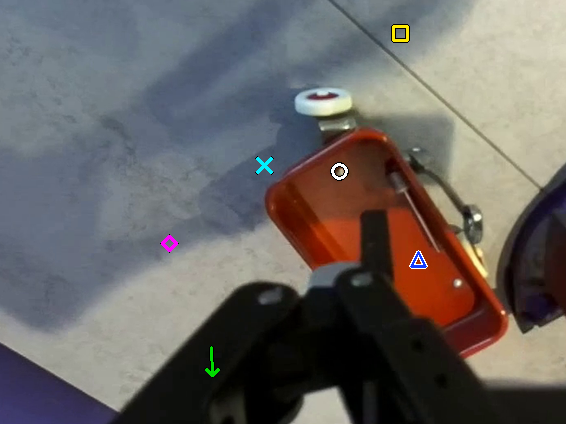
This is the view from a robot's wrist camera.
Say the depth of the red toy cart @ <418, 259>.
24.1 cm

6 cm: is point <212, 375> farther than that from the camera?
yes

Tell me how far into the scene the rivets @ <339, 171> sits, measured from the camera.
23.1 cm

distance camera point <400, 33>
21.6 cm

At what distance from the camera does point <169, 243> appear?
27.1 cm

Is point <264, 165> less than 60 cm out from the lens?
yes

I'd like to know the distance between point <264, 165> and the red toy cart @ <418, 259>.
7.4 cm

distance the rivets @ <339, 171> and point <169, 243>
8.7 cm

